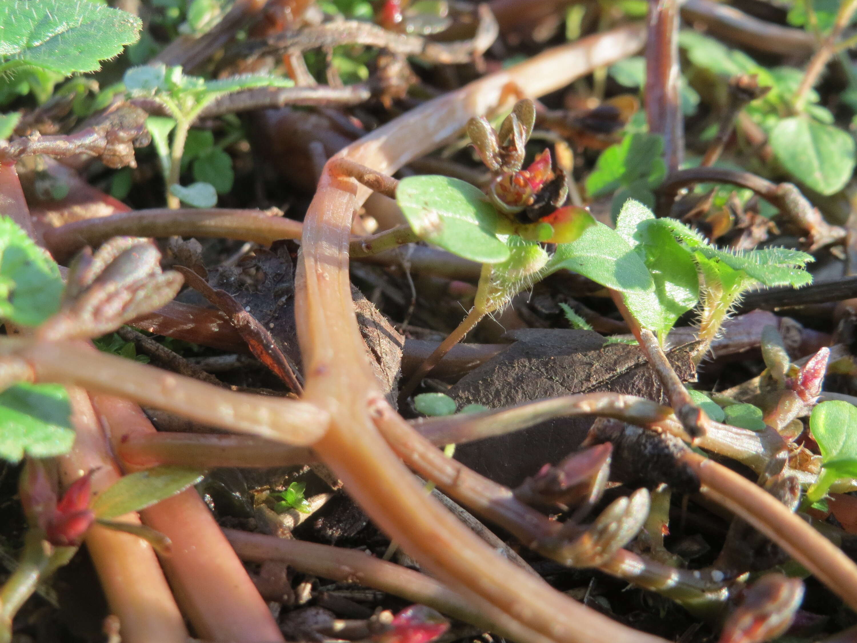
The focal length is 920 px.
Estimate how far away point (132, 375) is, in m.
0.066
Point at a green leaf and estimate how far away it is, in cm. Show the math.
Pixel: (661, 261)
Edges: (630, 200), (686, 311)
Apparent size = sqrt((686 - 630)^2 + (311 - 200)^2) = 124 px
Real size ≈ 1.2 cm
Depth = focal length * real size / apparent size = 920 * 1.2 / 124 = 8.9 cm
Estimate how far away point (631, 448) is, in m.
0.079
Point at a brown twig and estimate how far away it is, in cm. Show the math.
Pixel: (246, 329)
Edges: (182, 266), (302, 389)
Apparent size = sqrt((302 - 182)^2 + (389 - 266)^2) = 172 px
Real size ≈ 1.6 cm
Depth = focal length * real size / apparent size = 920 * 1.6 / 172 = 8.6 cm
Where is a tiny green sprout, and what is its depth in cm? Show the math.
Pixel: (181, 121)
Edges: (181, 68), (198, 207)
Apparent size = sqrt((198 - 181)^2 + (207 - 68)^2) = 140 px
Real size ≈ 1.5 cm
Depth = focal length * real size / apparent size = 920 * 1.5 / 140 = 9.9 cm
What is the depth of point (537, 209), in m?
0.078
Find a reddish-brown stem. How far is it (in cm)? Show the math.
Pixel: (170, 226)
Edges: (44, 234), (299, 224)
Apparent size = sqrt((299 - 44)^2 + (234 - 224)^2) = 255 px
Real size ≈ 2.6 cm
Depth = focal length * real size / apparent size = 920 * 2.6 / 255 = 9.4 cm
